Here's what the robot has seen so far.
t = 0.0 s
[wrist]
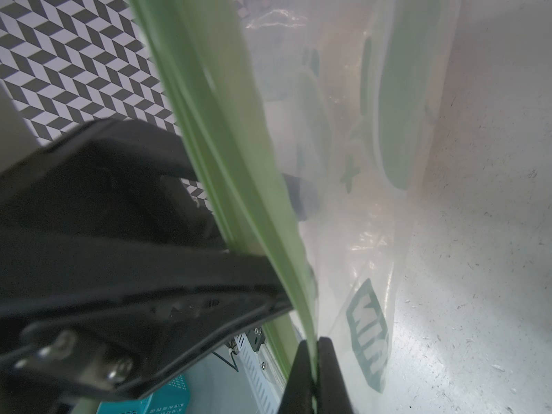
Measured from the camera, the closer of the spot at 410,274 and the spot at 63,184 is the spot at 63,184.
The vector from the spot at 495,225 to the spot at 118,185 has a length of 0.24m.
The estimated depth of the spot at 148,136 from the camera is 0.09m.
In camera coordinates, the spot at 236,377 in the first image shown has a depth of 0.39m.
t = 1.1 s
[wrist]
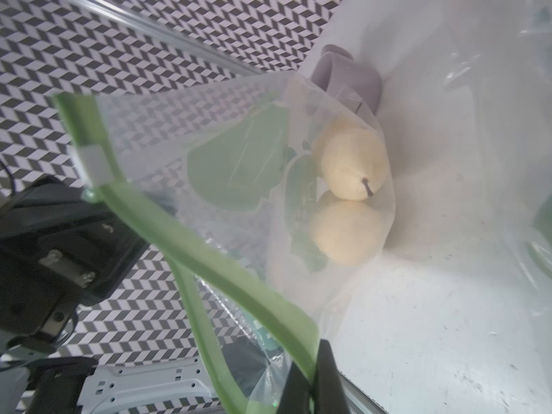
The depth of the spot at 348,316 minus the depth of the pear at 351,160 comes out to 0.11m.
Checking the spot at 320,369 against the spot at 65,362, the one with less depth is the spot at 320,369.
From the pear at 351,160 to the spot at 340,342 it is 0.25m.
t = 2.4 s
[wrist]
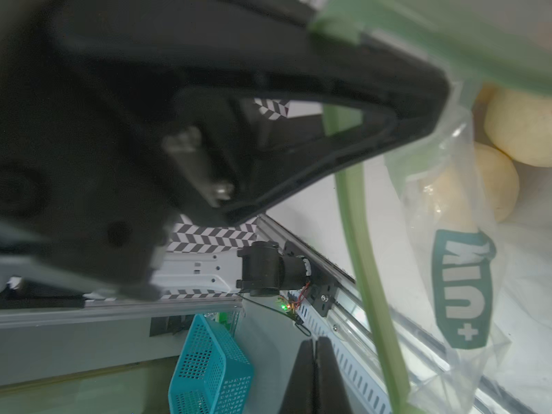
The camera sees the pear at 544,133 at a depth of 0.15m.
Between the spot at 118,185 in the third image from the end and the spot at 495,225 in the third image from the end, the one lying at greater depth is the spot at 495,225 in the third image from the end.
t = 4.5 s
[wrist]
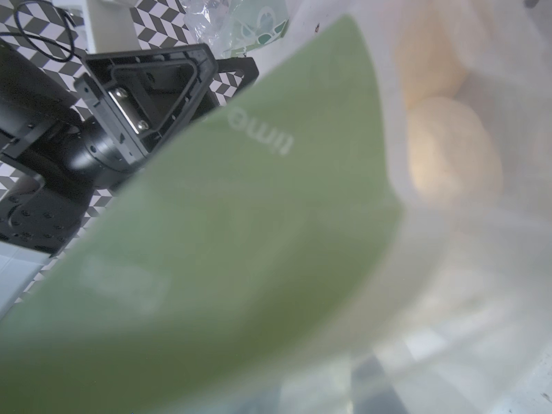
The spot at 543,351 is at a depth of 0.11m.
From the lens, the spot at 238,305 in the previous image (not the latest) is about 0.67m away.
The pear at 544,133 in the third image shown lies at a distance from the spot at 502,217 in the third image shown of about 0.07m.
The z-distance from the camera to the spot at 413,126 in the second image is 0.26m.
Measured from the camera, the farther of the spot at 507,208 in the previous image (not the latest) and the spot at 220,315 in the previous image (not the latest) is the spot at 220,315 in the previous image (not the latest).
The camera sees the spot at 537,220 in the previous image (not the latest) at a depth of 0.18m.
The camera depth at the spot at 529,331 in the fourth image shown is 0.11m.
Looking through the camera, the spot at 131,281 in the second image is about 0.62m away.
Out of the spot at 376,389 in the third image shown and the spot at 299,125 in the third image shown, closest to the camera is the spot at 299,125 in the third image shown.
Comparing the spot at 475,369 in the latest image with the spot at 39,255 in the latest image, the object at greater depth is the spot at 39,255 in the latest image.
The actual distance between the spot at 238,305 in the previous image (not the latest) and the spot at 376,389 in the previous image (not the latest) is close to 0.45m.
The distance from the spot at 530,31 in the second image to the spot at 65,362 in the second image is 0.65m.
